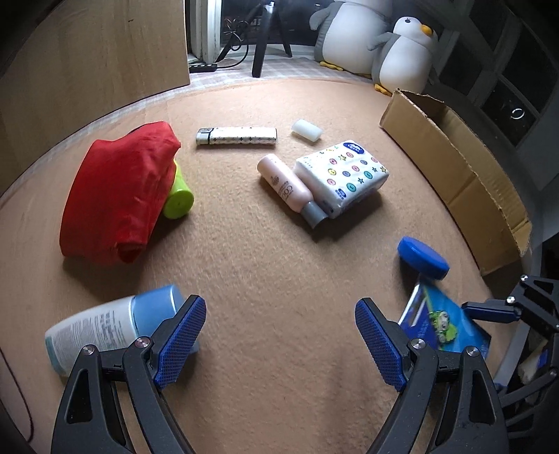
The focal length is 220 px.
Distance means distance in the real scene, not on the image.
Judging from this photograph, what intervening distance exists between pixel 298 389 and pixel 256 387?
27 mm

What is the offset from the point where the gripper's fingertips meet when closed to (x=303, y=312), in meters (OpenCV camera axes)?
(0.015, 0.014, 0.006)

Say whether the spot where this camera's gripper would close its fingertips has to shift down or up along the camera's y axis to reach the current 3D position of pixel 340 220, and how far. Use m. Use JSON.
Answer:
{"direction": "up", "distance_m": 0.050}

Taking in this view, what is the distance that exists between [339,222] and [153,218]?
138mm

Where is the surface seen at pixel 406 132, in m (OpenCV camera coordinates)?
(0.159, -0.135, 0.218)

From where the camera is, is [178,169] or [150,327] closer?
[150,327]

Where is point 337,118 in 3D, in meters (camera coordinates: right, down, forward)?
(0.074, -0.159, 0.247)

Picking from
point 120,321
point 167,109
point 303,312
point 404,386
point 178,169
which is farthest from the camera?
point 167,109

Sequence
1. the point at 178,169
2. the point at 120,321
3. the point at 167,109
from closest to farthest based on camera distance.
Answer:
the point at 120,321 → the point at 178,169 → the point at 167,109

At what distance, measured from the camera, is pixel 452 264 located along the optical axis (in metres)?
0.17

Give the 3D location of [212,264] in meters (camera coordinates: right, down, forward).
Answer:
(-0.048, 0.018, 0.144)

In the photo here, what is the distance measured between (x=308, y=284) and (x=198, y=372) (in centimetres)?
9.5

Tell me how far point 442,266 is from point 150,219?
0.663 feet

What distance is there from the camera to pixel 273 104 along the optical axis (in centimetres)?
24.3

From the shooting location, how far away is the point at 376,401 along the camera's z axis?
110 mm

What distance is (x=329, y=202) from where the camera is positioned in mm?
153

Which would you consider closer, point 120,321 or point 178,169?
point 120,321

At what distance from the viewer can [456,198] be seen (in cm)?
18.3

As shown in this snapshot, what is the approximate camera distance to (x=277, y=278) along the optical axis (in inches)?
5.72

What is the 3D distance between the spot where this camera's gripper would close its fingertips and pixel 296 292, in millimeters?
16

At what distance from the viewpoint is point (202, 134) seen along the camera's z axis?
0.615 ft

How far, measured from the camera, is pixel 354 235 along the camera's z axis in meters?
0.17

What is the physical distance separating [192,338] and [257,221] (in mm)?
98

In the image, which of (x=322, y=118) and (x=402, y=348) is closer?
(x=402, y=348)

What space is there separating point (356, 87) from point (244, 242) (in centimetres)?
38.0

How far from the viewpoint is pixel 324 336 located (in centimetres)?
13.1

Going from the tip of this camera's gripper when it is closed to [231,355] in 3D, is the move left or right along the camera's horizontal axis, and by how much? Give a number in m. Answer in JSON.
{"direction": "left", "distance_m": 0.031}
